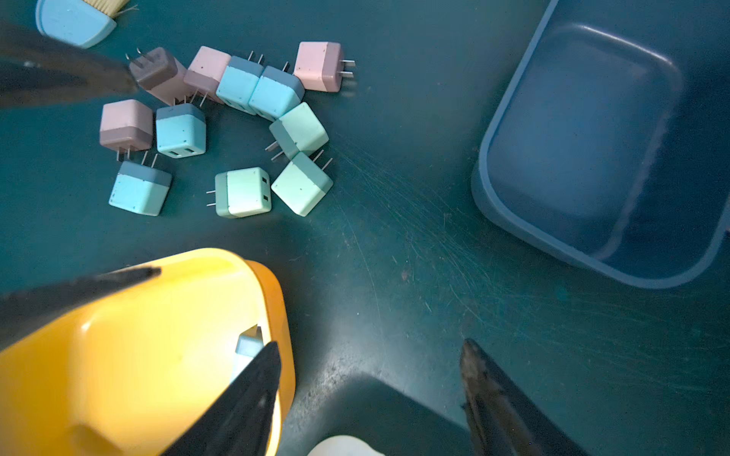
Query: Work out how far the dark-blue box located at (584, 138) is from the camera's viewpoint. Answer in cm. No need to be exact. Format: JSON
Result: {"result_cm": 26}
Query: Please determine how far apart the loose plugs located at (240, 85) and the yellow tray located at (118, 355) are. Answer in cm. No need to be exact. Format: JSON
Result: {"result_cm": 28}
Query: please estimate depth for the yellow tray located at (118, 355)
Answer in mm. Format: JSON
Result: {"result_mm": 255}
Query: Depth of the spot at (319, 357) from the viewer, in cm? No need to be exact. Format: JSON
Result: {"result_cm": 24}
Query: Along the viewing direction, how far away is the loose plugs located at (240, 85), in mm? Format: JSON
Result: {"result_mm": 272}
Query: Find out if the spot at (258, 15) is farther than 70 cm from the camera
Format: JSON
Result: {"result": false}
